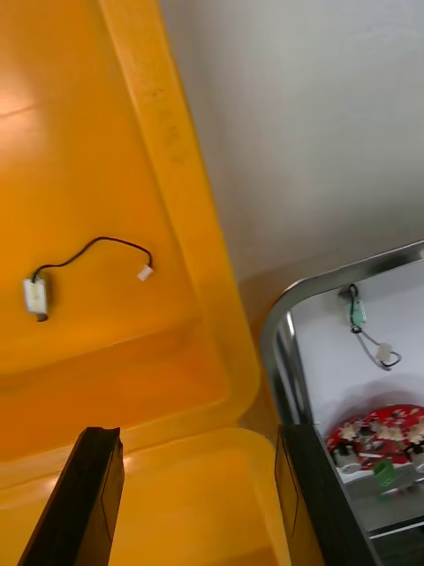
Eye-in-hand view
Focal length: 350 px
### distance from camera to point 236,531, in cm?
31.3 cm

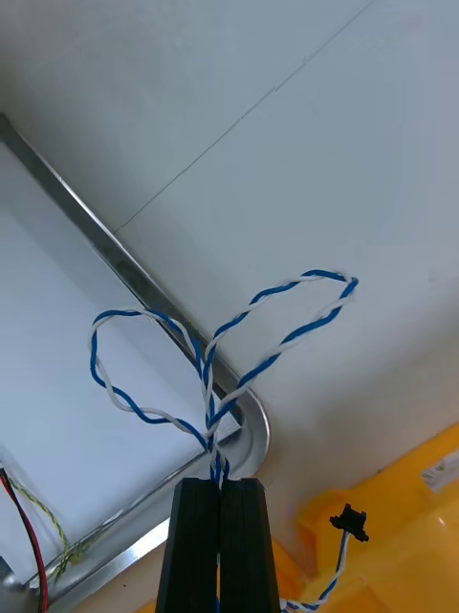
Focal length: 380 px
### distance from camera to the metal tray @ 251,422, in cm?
20.9 cm

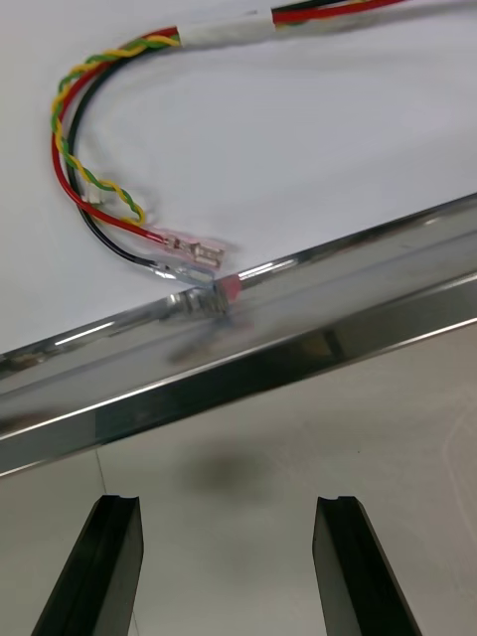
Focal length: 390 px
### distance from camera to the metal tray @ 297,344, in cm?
9.1 cm

